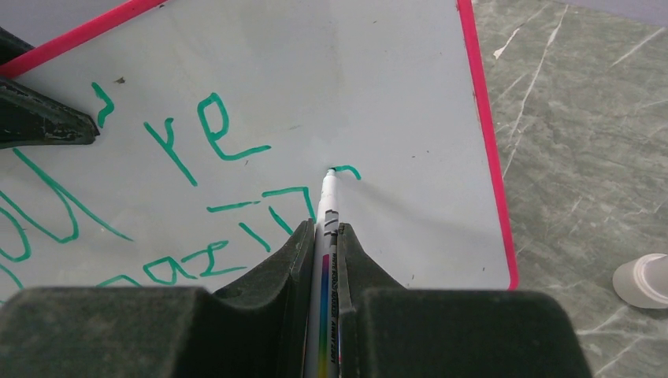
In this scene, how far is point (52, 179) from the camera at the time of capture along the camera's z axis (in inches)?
6.93

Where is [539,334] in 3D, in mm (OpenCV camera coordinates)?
(18, 13, 31)

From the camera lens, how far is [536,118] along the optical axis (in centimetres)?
34.1

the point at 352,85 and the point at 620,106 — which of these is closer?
the point at 352,85

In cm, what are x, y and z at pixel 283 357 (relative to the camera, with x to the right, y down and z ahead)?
(-1.1, 3.4, 6.8)

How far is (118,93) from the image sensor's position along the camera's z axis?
158 mm

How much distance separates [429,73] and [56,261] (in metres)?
0.24

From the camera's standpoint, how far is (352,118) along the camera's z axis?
0.579 feet

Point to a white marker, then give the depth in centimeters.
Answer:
(329, 205), 15.7 centimeters

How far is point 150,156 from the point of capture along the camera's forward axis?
17.6cm

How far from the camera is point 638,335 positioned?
255 millimetres

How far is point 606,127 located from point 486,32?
167 millimetres

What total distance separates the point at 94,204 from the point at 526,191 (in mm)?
335

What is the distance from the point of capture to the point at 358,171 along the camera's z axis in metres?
0.19

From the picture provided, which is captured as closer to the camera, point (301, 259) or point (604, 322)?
point (301, 259)

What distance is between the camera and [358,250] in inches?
4.34

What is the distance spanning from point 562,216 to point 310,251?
10.84 inches

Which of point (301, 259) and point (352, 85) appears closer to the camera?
point (301, 259)
